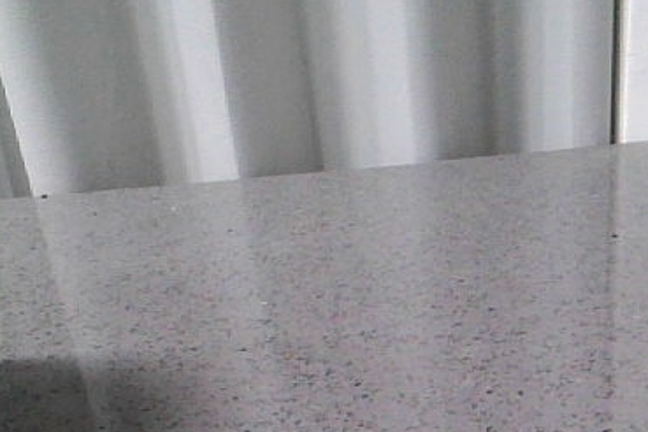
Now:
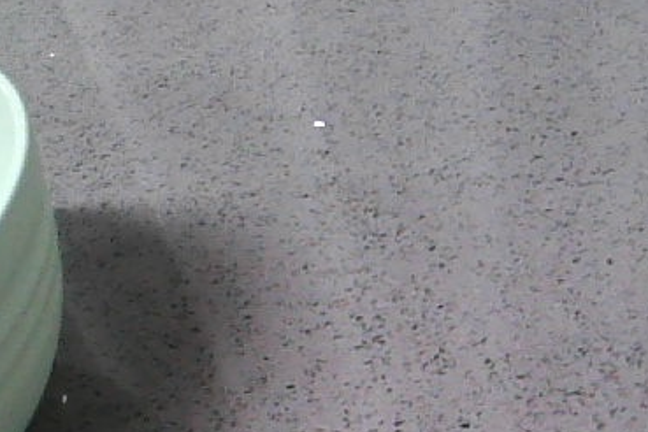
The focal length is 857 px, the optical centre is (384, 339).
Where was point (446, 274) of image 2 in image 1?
[368, 402]
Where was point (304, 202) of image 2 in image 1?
[242, 354]
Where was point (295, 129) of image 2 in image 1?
[241, 306]
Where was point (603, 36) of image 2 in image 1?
[519, 249]
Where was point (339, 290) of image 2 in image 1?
[266, 414]
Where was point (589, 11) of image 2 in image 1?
[507, 235]
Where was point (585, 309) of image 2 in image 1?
[496, 426]
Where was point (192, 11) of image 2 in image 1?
[161, 233]
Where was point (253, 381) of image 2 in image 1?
out of view
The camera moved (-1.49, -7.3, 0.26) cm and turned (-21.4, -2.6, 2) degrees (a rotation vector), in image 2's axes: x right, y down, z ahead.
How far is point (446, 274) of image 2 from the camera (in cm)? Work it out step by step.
Match in image 1: (368, 402)
Lens distortion: small
Without the rotation = (368, 402) rotated by (21.4, 2.6, -2) degrees = (404, 74)
Parallax in y = 74 − 274 = -200 px
Pixels from centre = 74 − 339 = -265 px
Depth = (focal length × move down − pixels from centre × move ahead) ÷ parallax = (857 × (-7.3) − (-265) × 0.26) ÷ (-200) = (-6256.1 − (-68.9)) ÷ (-200) = -6187.2 ÷ (-200) = 30.9 cm
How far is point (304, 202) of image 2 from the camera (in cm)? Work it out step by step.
Match in image 1: (242, 354)
Lens distortion: small
Without the rotation = (242, 354) rotated by (21.4, 2.6, -2) degrees = (269, 26)
Parallax in y = 26 − 202 = -176 px
Pixels from centre = 26 − 339 = -313 px
Depth = (focal length × move down − pixels from centre × move ahead) ÷ parallax = (857 × (-7.3) − (-313) × 0.26) ÷ (-176) = (-6256.1 − (-81.38)) ÷ (-176) = -6174.72 ÷ (-176) = 35.1 cm
